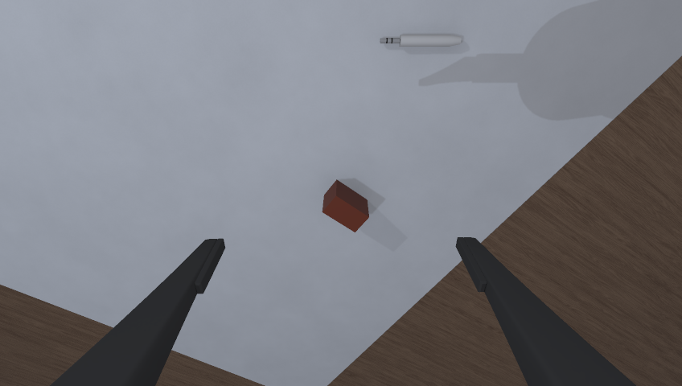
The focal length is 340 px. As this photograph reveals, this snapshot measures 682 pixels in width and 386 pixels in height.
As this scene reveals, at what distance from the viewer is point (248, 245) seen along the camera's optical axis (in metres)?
0.33

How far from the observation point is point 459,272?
1288mm

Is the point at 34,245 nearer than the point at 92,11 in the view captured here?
No

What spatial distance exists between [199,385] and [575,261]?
68.16 inches

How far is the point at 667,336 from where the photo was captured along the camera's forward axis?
4.755 ft

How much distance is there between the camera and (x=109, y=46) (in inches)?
9.65

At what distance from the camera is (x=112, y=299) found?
1.204 feet

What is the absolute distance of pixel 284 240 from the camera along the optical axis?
327 mm

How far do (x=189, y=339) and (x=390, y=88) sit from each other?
1.172ft

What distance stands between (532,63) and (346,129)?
0.14 metres

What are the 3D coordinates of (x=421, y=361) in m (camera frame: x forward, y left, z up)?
(1.544, -0.366, -0.762)

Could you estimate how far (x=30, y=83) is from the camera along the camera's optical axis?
0.847 feet

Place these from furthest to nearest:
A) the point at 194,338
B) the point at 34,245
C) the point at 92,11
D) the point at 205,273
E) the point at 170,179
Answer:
the point at 194,338 > the point at 34,245 > the point at 170,179 > the point at 92,11 > the point at 205,273

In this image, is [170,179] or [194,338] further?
[194,338]

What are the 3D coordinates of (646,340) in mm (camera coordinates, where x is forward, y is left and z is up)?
(1463, -1309, -633)

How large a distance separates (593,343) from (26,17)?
196.1 centimetres

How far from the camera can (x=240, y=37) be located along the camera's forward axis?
0.793 feet
